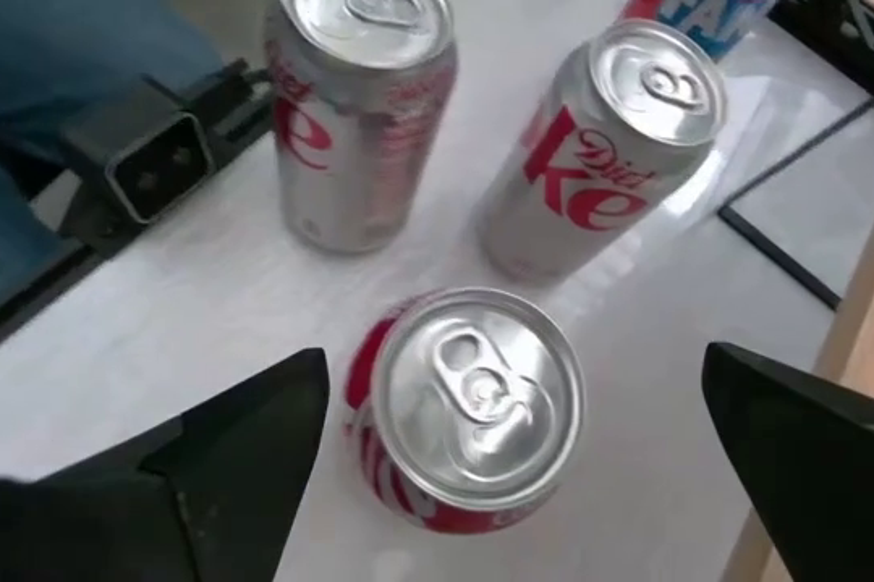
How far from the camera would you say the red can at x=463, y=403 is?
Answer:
It's about 129 mm away.
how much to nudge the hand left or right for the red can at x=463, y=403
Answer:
11 mm to the left, approximately.
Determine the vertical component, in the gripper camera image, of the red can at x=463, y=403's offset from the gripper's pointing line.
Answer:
A correction of 15 mm down.
